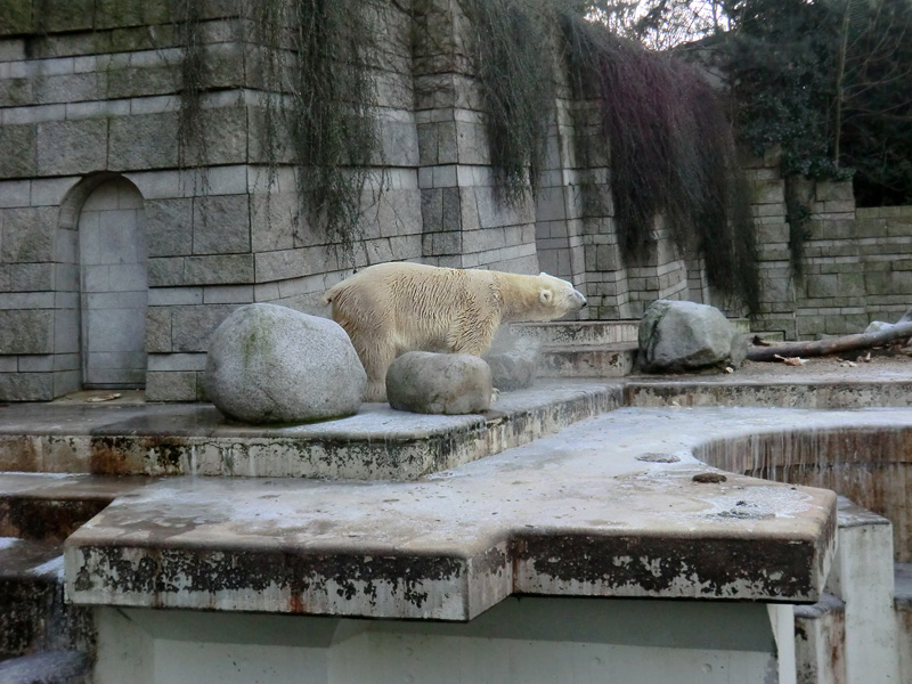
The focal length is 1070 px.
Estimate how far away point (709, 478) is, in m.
4.682
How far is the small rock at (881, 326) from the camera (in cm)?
978.1
